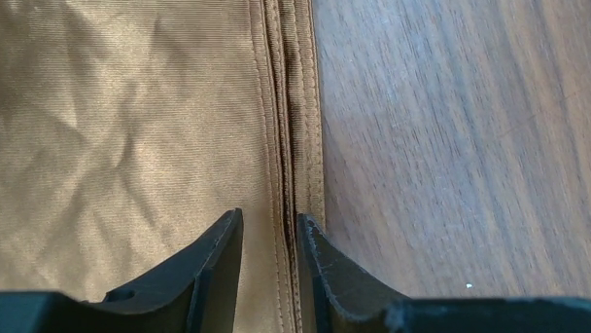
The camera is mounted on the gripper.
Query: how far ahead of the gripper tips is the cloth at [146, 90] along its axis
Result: About 46mm.
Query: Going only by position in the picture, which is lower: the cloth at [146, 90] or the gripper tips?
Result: The gripper tips.
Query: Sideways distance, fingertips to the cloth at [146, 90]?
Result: 52mm to the left.
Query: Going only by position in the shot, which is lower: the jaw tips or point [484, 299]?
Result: Point [484, 299].
